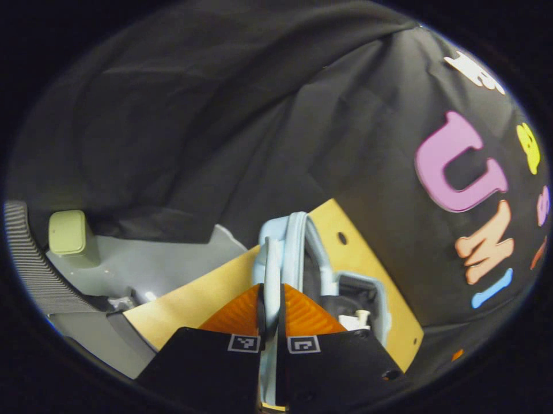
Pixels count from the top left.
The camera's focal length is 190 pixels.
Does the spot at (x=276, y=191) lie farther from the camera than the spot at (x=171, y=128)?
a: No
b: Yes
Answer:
b
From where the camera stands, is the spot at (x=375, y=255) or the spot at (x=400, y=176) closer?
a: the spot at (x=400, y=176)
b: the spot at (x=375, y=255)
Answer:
a
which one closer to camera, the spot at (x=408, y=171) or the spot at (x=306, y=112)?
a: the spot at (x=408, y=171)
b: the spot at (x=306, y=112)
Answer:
a
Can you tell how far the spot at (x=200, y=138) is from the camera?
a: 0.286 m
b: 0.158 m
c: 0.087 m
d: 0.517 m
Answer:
d
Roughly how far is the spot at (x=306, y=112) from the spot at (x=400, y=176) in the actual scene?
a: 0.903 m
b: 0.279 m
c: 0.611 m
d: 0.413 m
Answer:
d
